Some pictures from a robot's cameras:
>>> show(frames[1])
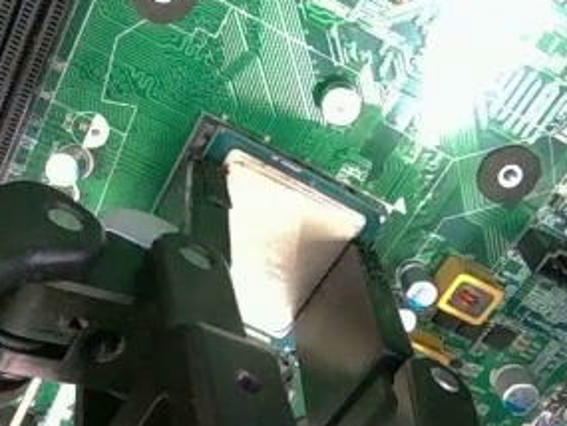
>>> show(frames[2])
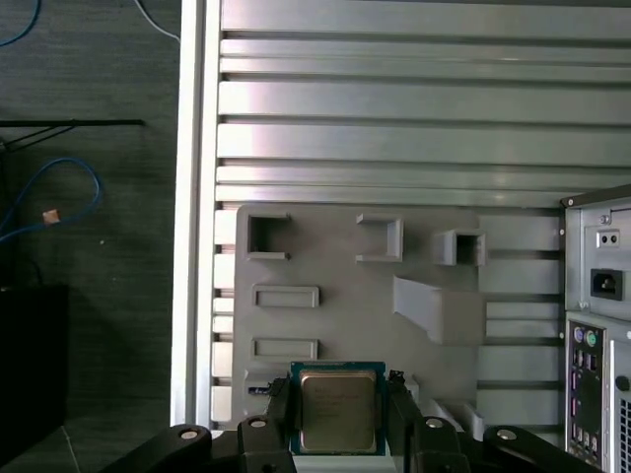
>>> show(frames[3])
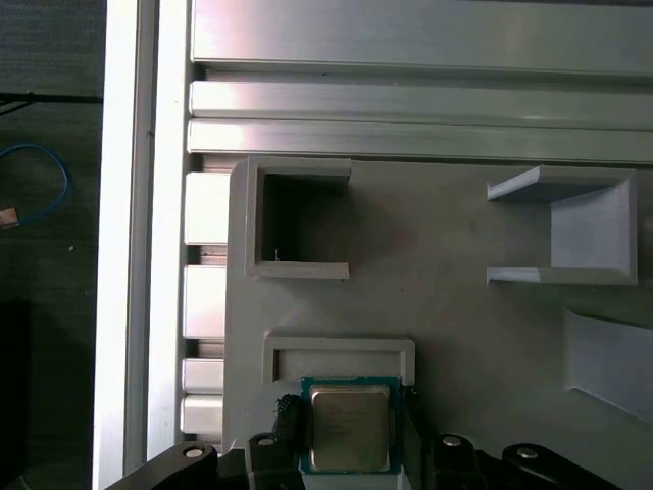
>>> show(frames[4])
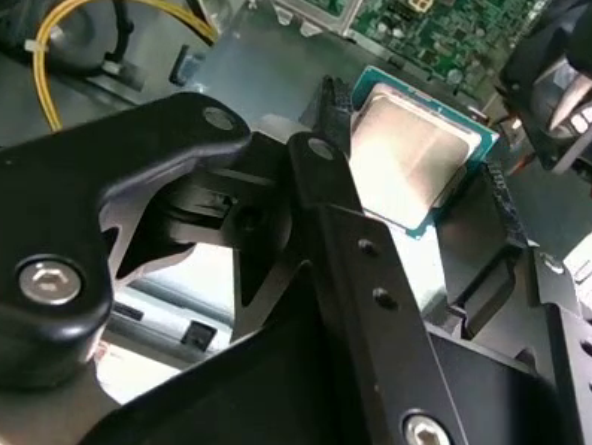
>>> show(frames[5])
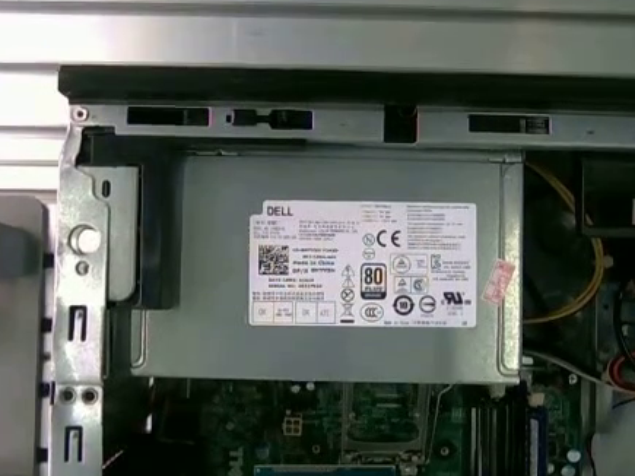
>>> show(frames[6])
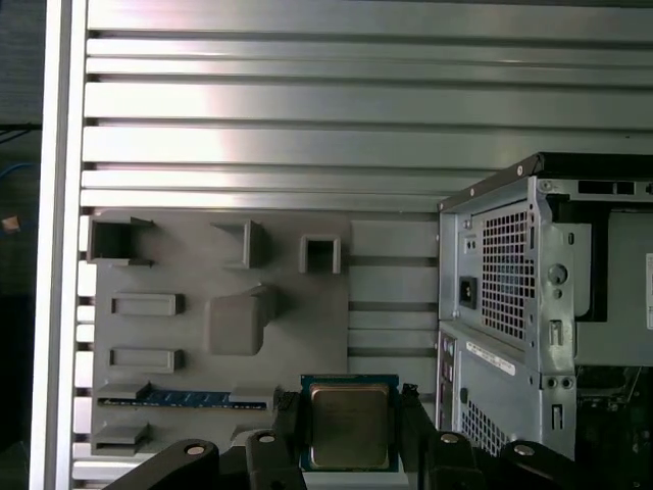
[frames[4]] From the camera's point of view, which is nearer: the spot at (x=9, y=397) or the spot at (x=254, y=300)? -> the spot at (x=9, y=397)
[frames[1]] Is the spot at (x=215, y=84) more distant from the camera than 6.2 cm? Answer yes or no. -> yes
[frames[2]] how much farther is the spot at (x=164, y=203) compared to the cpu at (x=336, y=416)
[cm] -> 106.1 cm
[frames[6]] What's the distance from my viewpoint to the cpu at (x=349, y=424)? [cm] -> 15.0 cm
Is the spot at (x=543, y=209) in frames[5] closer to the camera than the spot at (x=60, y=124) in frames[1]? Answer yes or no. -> no
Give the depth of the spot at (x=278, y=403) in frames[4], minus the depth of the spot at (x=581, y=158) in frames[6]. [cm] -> -11.6 cm
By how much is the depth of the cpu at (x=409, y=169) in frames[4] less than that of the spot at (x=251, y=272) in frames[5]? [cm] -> 4.5 cm
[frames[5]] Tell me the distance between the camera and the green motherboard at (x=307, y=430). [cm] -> 32.8 cm
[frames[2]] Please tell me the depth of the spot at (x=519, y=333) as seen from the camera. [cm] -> 35.6 cm
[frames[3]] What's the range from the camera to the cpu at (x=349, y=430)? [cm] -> 15.0 cm
